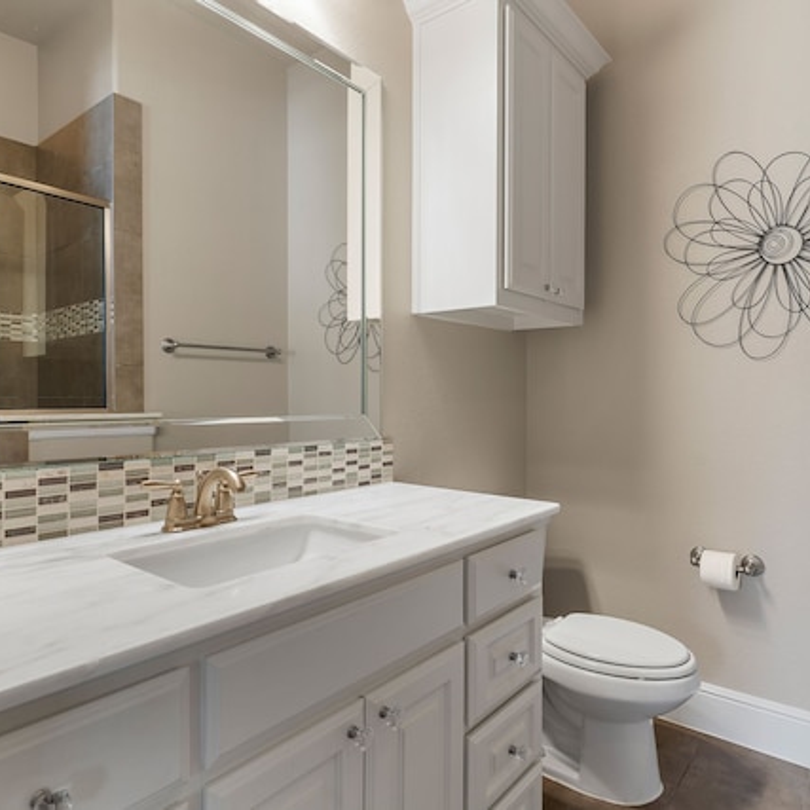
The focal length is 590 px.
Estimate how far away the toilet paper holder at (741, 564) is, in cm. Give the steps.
Edge pixels: (689, 556), (765, 567)
Actual size ≈ 24.6 cm
Size in the image = √((765 − 689)² + (567 − 556)²) = 77 px
Distance from the camera = focal length × actual size ÷ size in the image = 590 × 24.6 ÷ 77 = 188.5 cm
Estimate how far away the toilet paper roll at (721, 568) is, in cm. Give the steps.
Edge pixels: (698, 568), (737, 568)
Actual size ≈ 12.8 cm
Size in the image = 737 − 698 = 39 px
Distance from the camera = focal length × actual size ÷ size in the image = 590 × 12.8 ÷ 39 = 193.6 cm
